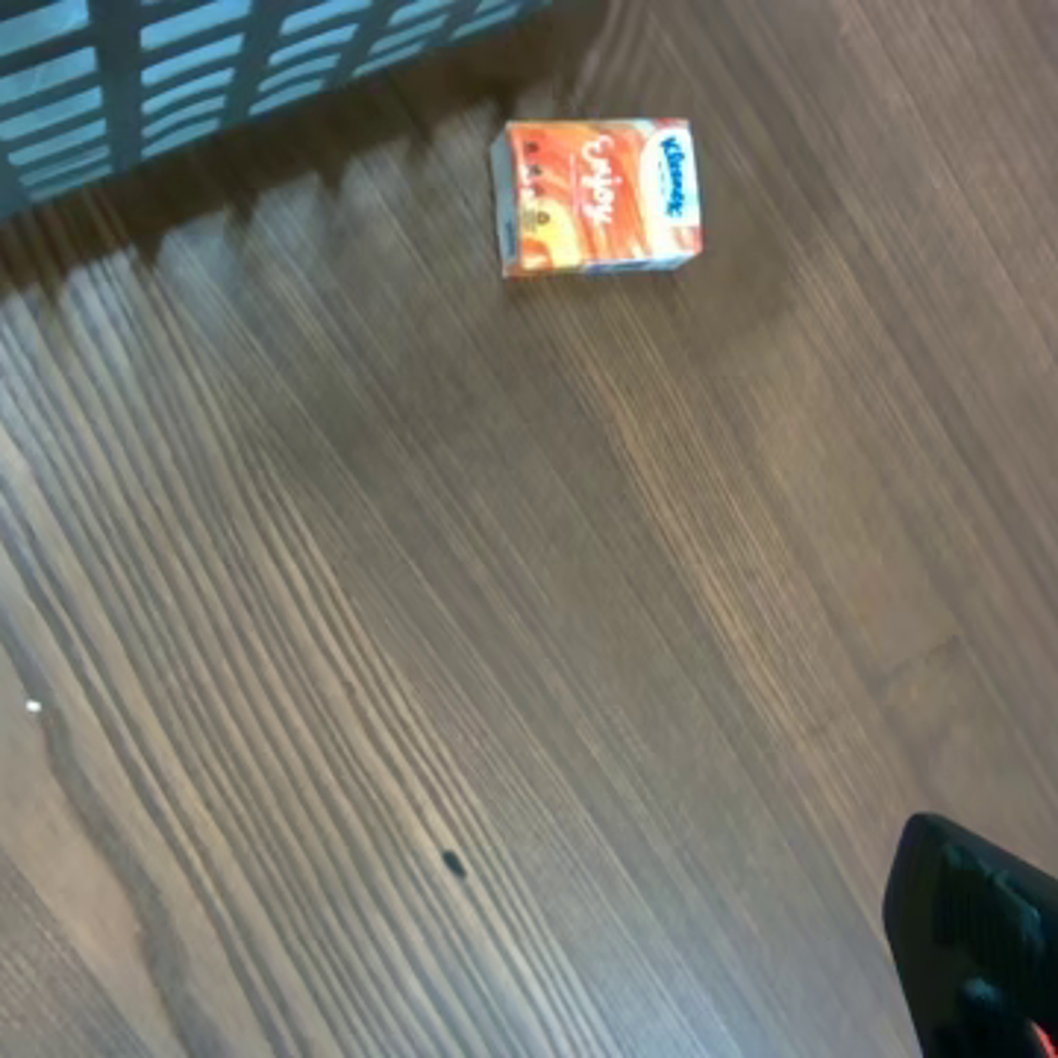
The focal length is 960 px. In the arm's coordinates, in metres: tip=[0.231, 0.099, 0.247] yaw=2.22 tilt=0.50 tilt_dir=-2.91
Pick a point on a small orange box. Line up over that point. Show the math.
Small orange box: at (598, 177)
Where the gripper would land: (252, 622)
Gap right in the image ≈ 0.120 m
Gap up in the image ≈ 0.164 m
Image right, in the arm's axes = (cos(yaw), sin(yaw)) = (cos(2.22), sin(2.22)) = (-0.605, 0.797)
Image up, in the arm's axes = (-sin(yaw), cos(yaw)) = (-0.797, -0.605)
Move = gap right × image right + gap up × image up = 0.120 × (-0.605, 0.797) + 0.164 × (-0.797, -0.605) = (-0.203, -0.004) m
Goal = tip + move = (0.231, 0.099) + (-0.203, -0.004) = (0.028, 0.095) m
Distance to move = √((-0.203)² + (-0.004)²) = 0.203 m
Lined up before the move (within 0.02 m)? 0.203 ≥ 0.02, so no
